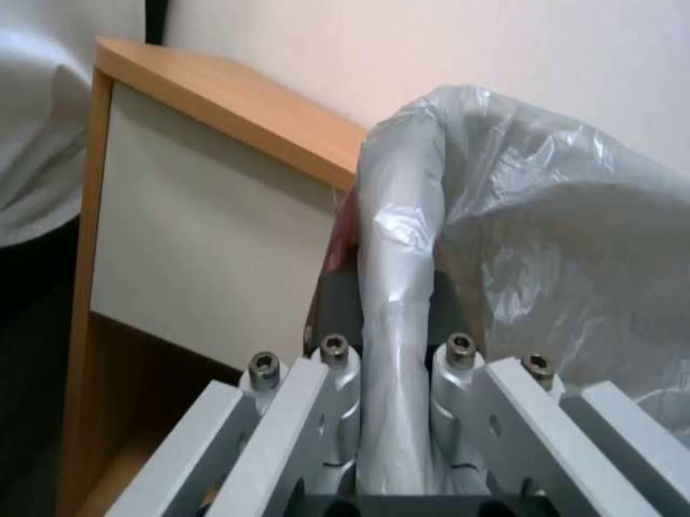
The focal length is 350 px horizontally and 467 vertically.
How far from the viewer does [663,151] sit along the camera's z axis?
1.949 ft

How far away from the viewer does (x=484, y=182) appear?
12.7 centimetres

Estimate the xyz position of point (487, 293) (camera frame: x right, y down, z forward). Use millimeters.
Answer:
(61, 11, 152)

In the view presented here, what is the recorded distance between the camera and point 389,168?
0.108 metres

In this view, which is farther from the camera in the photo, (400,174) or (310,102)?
(310,102)

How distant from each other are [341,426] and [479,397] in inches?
1.41

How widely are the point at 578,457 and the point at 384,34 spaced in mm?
567

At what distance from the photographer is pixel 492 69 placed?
562mm

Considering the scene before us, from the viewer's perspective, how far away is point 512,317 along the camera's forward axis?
152 millimetres

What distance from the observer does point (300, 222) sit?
0.270m

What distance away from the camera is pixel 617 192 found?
123 millimetres

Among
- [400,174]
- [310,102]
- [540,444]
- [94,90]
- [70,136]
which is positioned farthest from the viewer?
[310,102]

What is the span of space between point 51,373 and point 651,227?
0.689m

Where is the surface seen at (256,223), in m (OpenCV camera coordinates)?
(-0.069, -0.020, 0.271)

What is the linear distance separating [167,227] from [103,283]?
0.072 metres

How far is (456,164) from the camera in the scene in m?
0.122

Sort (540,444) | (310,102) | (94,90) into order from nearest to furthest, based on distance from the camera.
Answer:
(540,444) → (94,90) → (310,102)

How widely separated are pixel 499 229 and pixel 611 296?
60mm

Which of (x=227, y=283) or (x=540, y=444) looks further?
(x=227, y=283)

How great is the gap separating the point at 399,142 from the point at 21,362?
0.573 m

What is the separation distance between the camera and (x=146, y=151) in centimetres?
25.8

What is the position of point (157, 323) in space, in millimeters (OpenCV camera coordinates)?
(-159, 41, 297)

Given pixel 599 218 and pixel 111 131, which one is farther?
pixel 111 131
